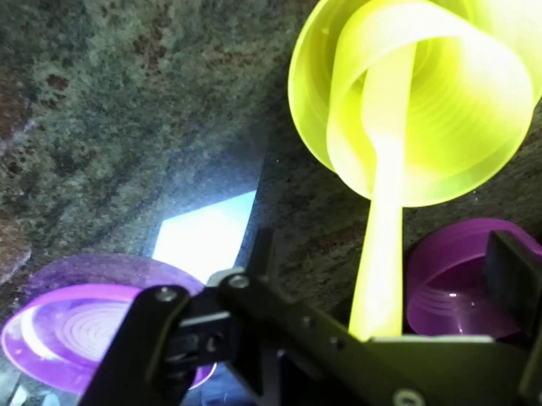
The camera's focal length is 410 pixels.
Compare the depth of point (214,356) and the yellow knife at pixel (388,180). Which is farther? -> The yellow knife at pixel (388,180)
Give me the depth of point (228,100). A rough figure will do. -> Around 10 in
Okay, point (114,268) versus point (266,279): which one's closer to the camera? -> Point (266,279)
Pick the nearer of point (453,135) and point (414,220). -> Point (453,135)
